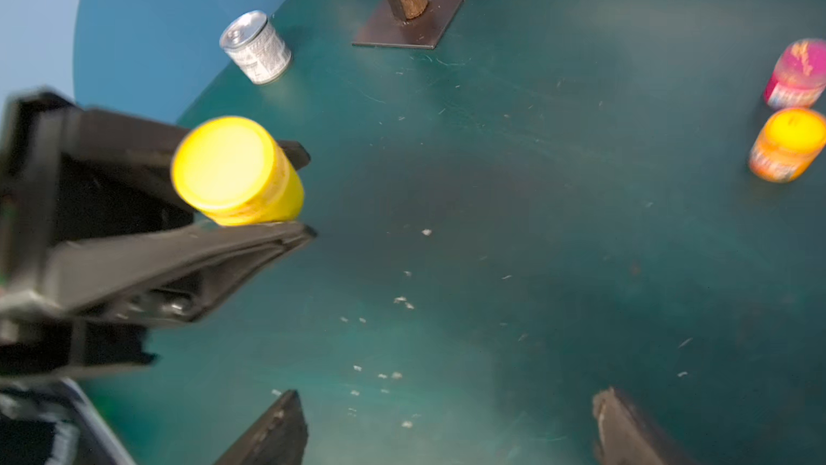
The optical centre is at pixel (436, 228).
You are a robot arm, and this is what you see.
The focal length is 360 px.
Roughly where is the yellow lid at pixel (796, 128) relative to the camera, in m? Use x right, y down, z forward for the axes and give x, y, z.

(0.245, -0.052, 0.251)

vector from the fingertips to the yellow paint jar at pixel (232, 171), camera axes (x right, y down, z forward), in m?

(-0.070, -0.062, 0.024)

